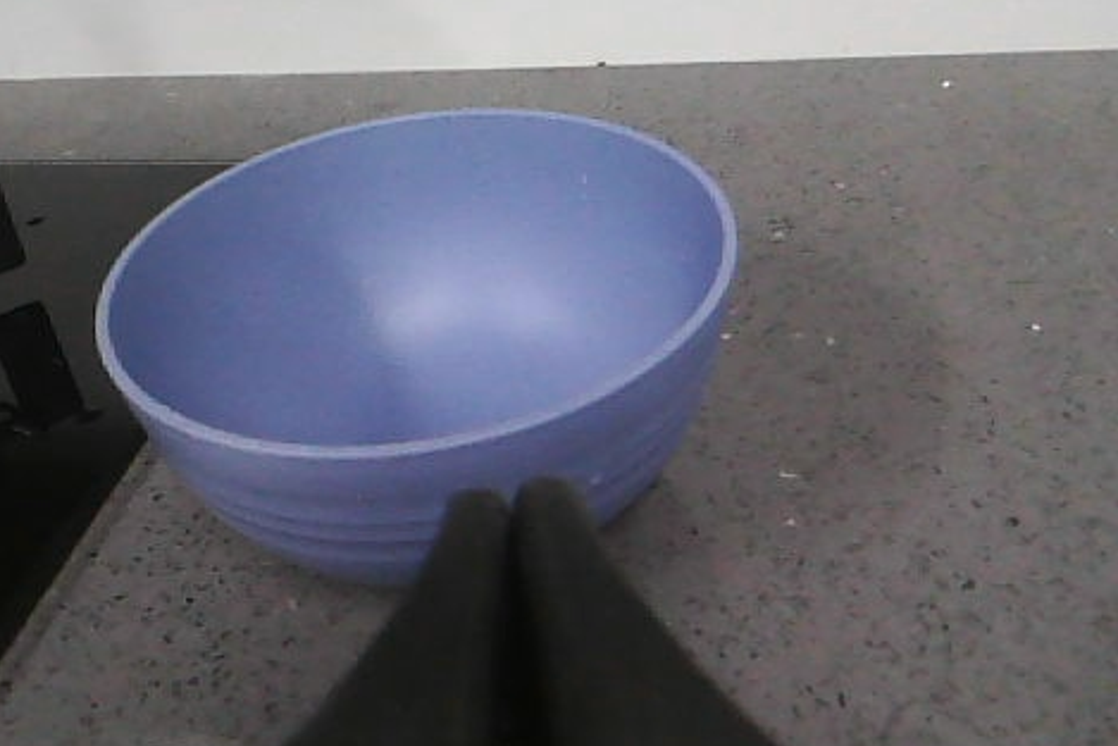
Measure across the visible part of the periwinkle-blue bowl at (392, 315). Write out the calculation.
Real size ≈ 12.9 cm
Edge pixels: (145, 423), (736, 244)
Size in pixels = √((736 - 145)² + (423 - 244)²) = 618 px
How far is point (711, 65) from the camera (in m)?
0.525
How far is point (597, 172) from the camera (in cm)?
32.3
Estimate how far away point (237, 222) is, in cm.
31.9
